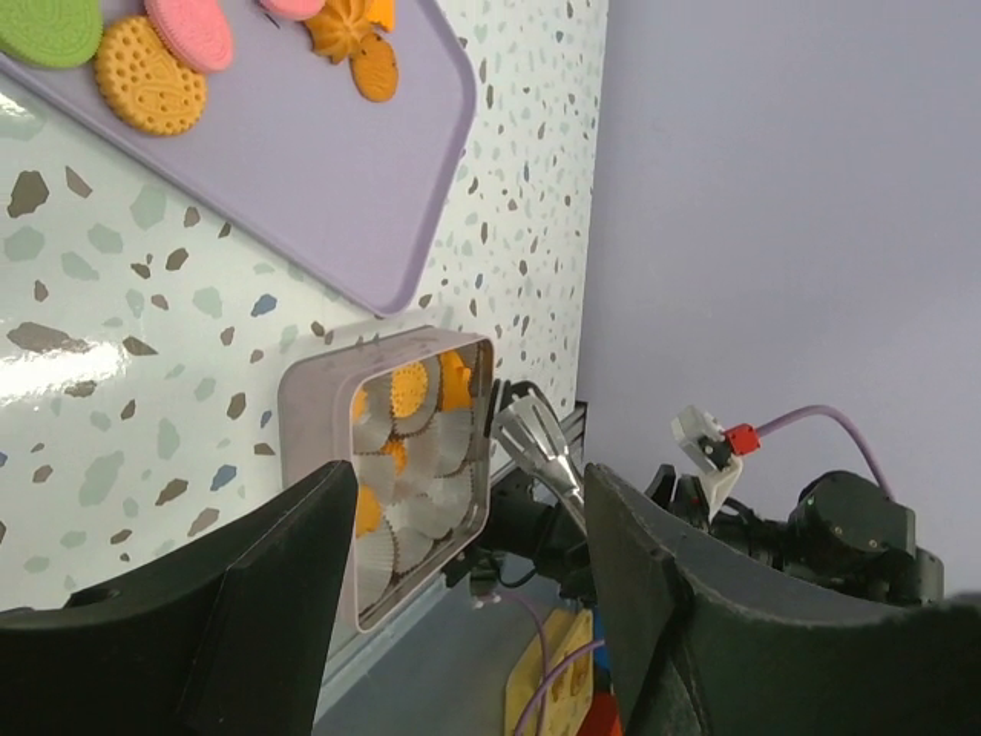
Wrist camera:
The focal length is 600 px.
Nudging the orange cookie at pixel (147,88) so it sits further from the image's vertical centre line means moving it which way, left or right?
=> Left
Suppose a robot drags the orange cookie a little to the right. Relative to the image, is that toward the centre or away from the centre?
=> Toward the centre
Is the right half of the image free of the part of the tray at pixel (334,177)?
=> Yes
